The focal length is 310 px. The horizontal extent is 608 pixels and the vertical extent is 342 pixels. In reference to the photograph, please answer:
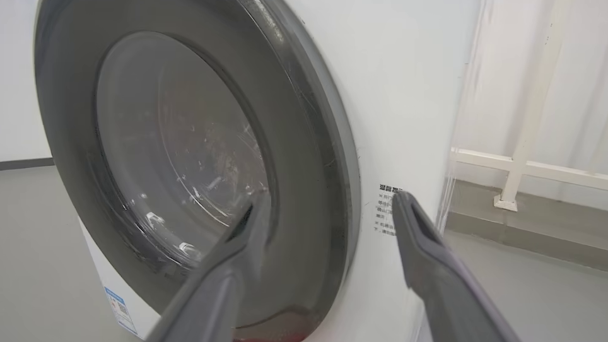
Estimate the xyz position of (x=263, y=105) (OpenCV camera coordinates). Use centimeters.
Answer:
(-3.1, -4.9, 23.2)

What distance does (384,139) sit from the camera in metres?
0.230

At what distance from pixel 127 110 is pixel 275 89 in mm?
300

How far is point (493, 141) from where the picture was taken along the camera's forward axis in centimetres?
97.9

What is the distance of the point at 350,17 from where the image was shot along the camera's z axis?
0.205 metres

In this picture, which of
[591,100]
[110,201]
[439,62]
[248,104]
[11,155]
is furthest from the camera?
[11,155]

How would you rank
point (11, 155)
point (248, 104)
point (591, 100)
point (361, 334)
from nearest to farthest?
1. point (248, 104)
2. point (361, 334)
3. point (591, 100)
4. point (11, 155)

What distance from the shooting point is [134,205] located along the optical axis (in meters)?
0.475

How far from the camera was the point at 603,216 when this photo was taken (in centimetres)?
97.6

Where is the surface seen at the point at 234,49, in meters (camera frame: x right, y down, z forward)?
(-0.052, -0.090, 0.226)

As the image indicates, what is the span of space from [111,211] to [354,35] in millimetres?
433

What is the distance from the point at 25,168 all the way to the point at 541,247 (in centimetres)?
205.8

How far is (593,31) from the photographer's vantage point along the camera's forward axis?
2.501 ft

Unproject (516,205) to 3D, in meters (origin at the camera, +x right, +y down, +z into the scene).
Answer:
(0.699, 0.115, 0.996)

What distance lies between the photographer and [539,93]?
2.699 feet

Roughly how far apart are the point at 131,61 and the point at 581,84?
1112 millimetres

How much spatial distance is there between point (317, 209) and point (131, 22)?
24.8 cm

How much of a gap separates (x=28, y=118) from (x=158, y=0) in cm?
151.6

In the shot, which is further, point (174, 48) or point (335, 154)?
point (174, 48)

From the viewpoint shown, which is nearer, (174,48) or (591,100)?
(174,48)

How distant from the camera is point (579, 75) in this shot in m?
0.819

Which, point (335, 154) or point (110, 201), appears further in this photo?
point (110, 201)

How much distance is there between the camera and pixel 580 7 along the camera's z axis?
75.5cm
